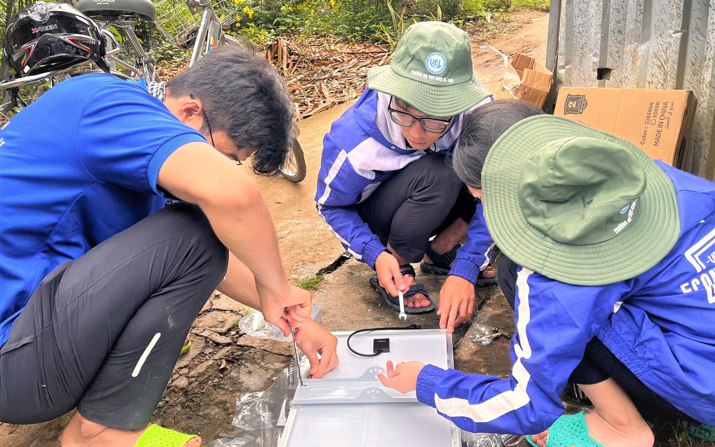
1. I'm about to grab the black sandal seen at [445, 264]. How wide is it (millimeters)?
102 mm
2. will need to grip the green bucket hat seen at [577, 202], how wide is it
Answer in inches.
15 in
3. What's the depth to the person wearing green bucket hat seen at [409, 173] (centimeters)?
238 cm
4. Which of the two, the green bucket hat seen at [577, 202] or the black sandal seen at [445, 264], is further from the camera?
The black sandal
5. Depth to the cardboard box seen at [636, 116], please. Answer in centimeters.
240 cm
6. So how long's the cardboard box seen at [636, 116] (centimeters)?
39 cm
